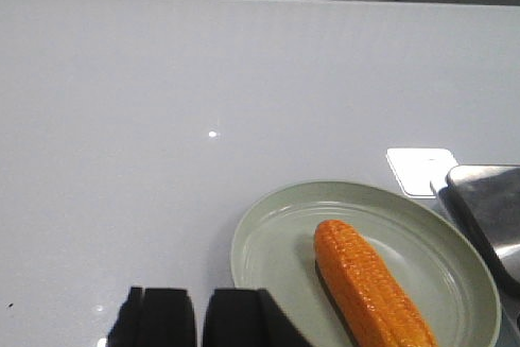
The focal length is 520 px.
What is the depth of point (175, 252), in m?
0.433
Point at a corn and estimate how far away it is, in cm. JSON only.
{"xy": [395, 337], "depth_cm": 33.4}
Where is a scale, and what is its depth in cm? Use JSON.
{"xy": [491, 202], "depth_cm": 44.3}
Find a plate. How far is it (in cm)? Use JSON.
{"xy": [430, 258], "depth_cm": 43.1}
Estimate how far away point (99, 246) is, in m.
0.434
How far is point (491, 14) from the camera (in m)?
0.830
